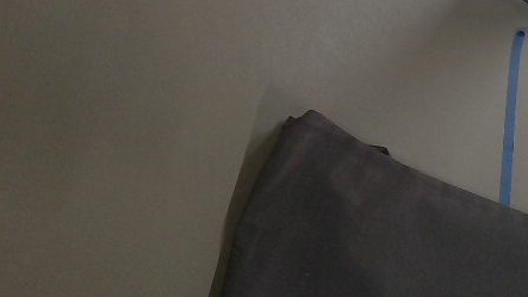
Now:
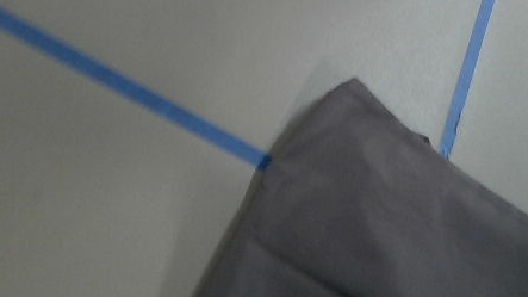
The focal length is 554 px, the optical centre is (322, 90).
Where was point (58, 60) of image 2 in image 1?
out of view
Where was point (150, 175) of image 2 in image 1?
out of view
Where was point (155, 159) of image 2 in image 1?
out of view
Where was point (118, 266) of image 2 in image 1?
out of view
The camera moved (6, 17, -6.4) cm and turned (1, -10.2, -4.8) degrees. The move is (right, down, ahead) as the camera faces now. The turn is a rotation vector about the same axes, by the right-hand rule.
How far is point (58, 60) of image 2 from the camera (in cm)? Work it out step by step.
In image 1: out of view, so can't triangulate
Estimated depth ~ 29.2 cm
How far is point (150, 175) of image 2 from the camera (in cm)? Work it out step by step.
In image 1: out of view, so can't triangulate
Estimated depth ~ 29.0 cm
